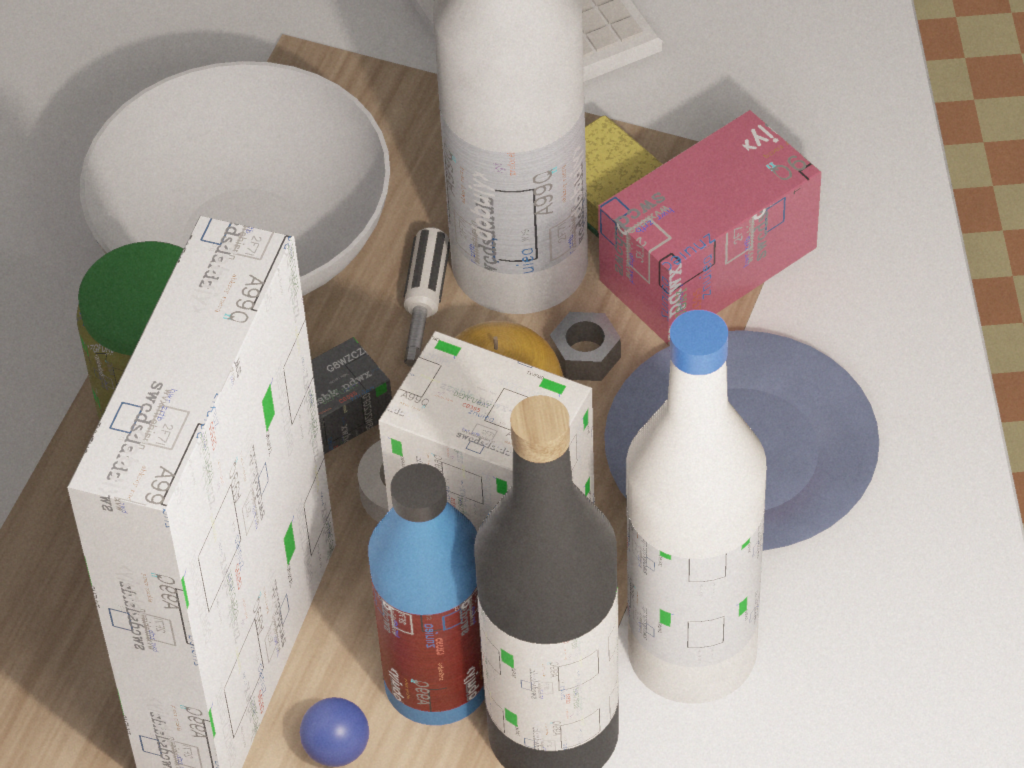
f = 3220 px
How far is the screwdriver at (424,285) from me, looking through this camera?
2.04 metres

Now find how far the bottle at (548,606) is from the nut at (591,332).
0.37 metres

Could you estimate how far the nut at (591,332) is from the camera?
2.03 metres

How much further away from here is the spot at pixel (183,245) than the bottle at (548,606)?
0.40 metres

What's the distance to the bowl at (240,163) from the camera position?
2.12 metres

